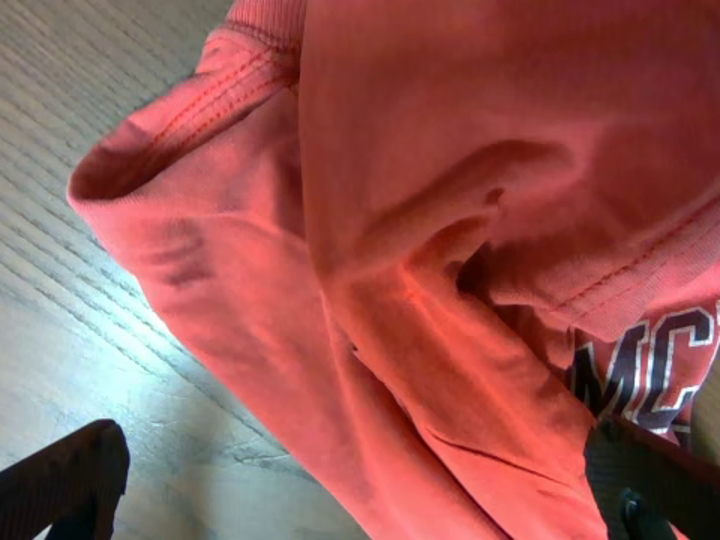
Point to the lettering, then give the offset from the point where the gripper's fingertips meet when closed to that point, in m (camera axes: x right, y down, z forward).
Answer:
[647,368], offset (0.101, 0.000, 0.073)

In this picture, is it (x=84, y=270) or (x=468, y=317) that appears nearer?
(x=468, y=317)

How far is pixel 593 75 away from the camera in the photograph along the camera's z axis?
0.398 ft

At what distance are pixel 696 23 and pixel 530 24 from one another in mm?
42

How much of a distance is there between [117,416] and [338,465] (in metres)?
0.09

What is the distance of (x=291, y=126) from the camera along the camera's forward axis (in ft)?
0.48

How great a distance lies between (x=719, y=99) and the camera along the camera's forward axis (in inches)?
4.79

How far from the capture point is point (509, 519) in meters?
0.18

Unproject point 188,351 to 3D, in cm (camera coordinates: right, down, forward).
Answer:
(-6.5, 3.1, 18.4)

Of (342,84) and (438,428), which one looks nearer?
(342,84)

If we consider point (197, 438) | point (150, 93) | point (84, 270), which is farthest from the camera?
point (197, 438)

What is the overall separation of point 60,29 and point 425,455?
181mm

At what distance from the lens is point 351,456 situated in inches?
7.24

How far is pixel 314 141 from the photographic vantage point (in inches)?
5.51

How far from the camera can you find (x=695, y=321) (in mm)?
166

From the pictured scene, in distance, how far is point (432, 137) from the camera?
132 mm

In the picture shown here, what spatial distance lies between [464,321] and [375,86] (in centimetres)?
7.3

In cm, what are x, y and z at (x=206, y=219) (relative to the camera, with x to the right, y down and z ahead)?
(-4.8, -1.6, 15.2)
